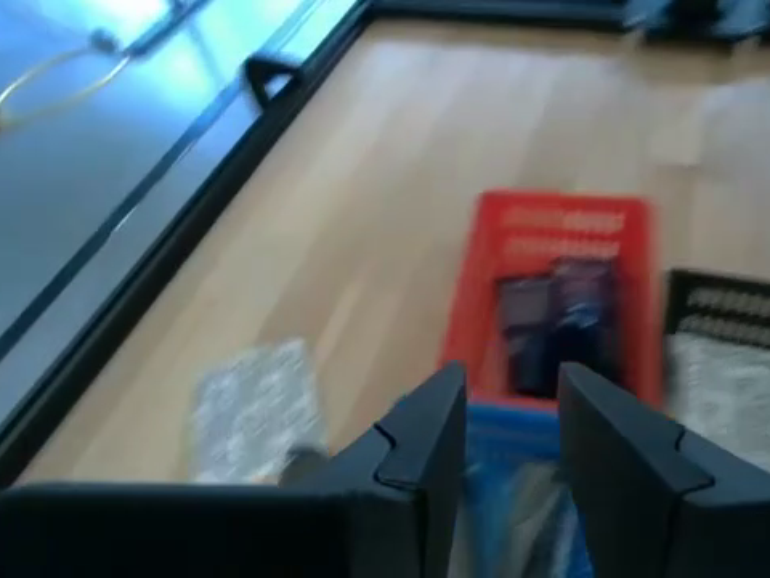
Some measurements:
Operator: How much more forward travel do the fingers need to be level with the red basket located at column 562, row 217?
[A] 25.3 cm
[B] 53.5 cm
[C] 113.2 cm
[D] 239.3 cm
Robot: A
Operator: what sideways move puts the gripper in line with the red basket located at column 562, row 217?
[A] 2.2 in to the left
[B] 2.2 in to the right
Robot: B
